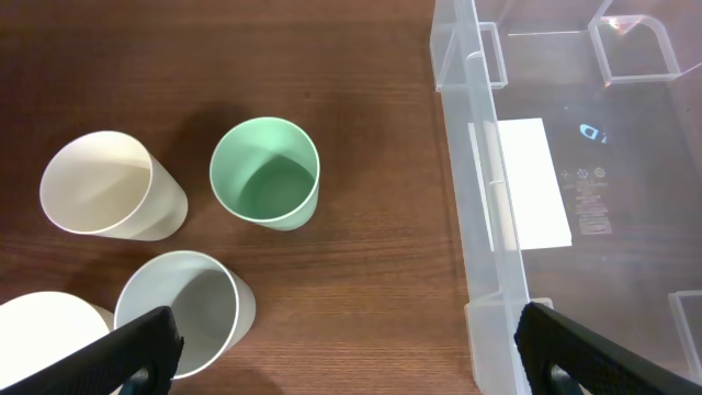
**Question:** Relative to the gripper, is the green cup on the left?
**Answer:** Yes.

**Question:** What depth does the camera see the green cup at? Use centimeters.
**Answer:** 31.4 centimetres.

